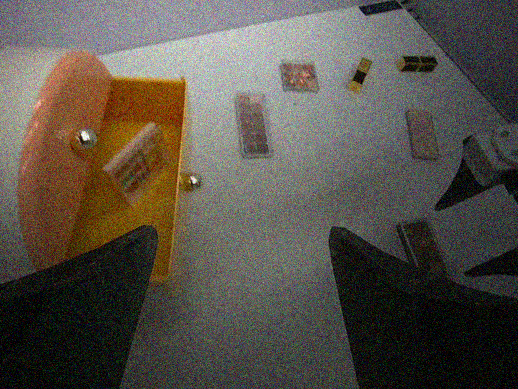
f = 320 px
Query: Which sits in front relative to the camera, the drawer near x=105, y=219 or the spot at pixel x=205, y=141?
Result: the drawer near x=105, y=219
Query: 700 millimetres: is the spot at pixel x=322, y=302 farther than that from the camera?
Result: no
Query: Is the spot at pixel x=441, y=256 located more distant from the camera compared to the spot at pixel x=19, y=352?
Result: yes
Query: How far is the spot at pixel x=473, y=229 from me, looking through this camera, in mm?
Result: approx. 507 millimetres
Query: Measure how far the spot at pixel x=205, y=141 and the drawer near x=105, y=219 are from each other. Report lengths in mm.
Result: approx. 225 millimetres
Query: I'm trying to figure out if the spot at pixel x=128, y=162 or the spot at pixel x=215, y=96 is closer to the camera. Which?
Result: the spot at pixel x=128, y=162
